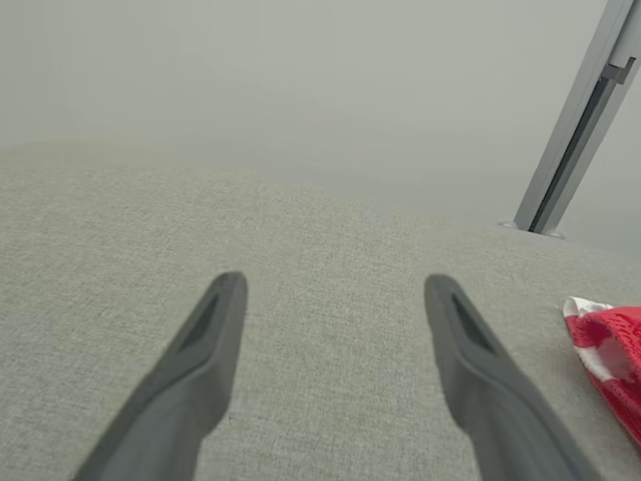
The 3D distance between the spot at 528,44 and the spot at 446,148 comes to 16.9 centimeters.
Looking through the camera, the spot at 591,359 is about 23.4 centimeters away.
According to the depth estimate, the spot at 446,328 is 8.8 centimeters from the camera.
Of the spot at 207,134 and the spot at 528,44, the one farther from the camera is the spot at 207,134.
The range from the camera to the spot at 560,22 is 58.3 centimeters.
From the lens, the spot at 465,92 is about 64.0 centimeters away.
